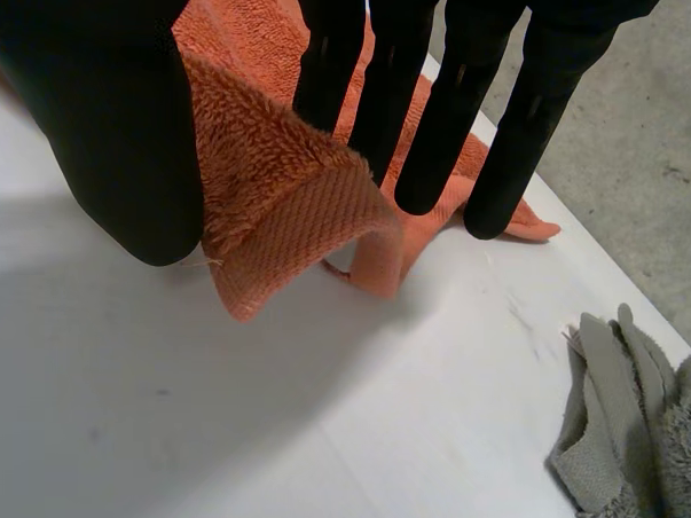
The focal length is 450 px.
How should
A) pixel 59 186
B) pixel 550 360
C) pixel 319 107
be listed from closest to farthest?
1. pixel 59 186
2. pixel 319 107
3. pixel 550 360

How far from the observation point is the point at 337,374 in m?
0.129

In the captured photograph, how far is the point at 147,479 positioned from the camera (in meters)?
0.083

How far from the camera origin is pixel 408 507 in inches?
4.63

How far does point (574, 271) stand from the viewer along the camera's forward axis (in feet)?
1.239

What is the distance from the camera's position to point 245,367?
4.36 inches

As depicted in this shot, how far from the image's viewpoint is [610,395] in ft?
0.666

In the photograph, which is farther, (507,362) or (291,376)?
(507,362)

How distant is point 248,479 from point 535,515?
105 mm

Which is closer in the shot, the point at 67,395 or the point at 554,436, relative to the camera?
the point at 67,395

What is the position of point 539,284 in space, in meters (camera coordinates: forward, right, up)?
(0.290, 0.123, -0.016)

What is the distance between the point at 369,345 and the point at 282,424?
0.045 m

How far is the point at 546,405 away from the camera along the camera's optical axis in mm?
197

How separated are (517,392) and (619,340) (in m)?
0.114

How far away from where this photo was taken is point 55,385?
0.270ft

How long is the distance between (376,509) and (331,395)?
0.096 ft

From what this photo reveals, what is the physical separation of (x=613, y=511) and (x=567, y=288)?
19.0 centimetres

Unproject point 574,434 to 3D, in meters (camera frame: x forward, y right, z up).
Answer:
(0.190, 0.095, -0.073)

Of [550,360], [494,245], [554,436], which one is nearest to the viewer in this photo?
[554,436]

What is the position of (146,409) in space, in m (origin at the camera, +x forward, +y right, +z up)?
(0.090, -0.040, -0.030)

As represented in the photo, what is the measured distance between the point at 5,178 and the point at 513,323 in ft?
0.695

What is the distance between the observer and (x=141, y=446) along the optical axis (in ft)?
0.281

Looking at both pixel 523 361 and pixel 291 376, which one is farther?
pixel 523 361
